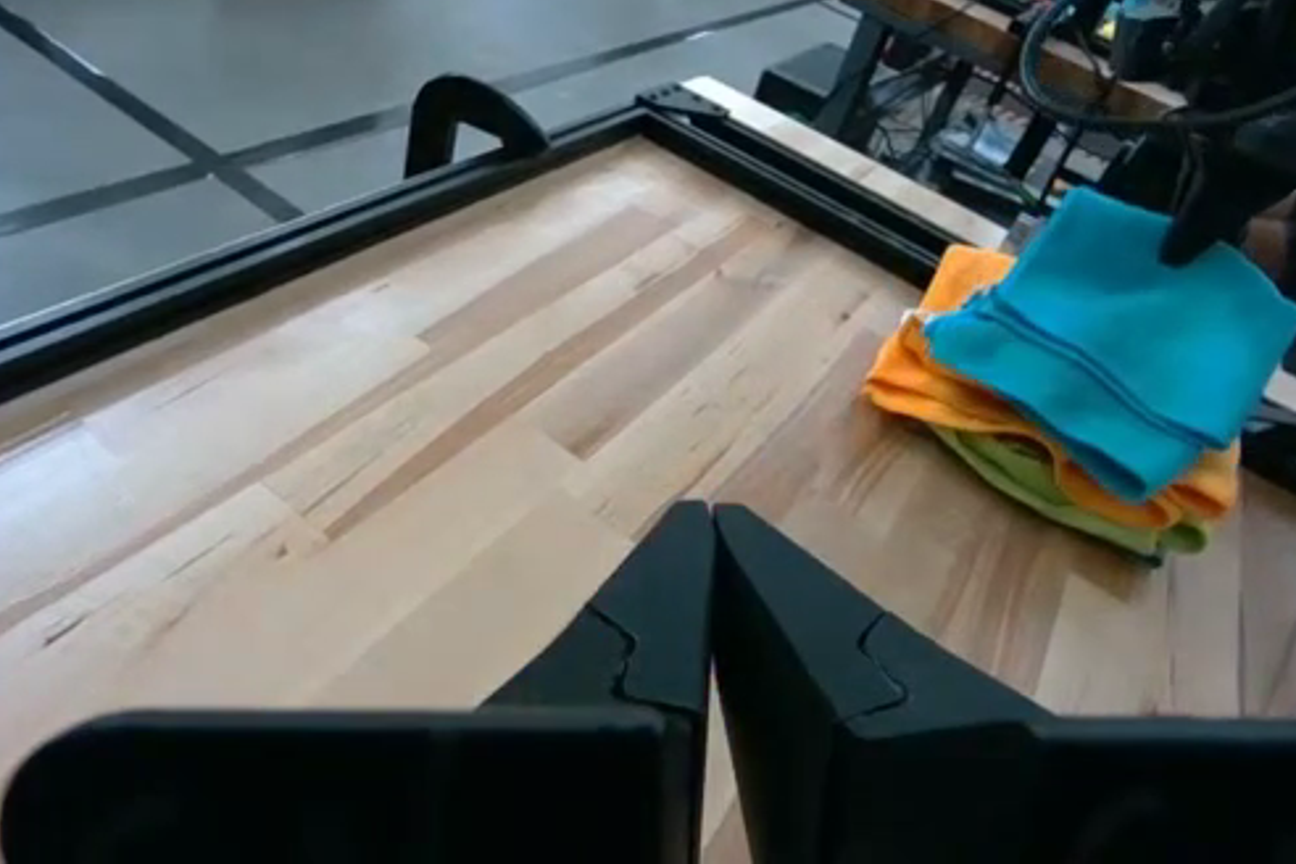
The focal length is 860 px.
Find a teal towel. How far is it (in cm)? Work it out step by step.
Position in the image: (1128, 346)
Edge pixels: (1022, 257), (1243, 423)
Size in pixels = √((1243 - 1022)² + (423 - 257)²) = 276 px
Real size ≈ 13.4 cm
Distance from the camera = focal length · real size / size in pixels = 860 · 13.4 / 276 = 41.8 cm
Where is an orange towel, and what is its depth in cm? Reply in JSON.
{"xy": [912, 388], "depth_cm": 48.1}
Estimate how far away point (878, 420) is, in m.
0.497
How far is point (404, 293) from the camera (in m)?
0.466
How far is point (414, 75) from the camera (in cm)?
280.6
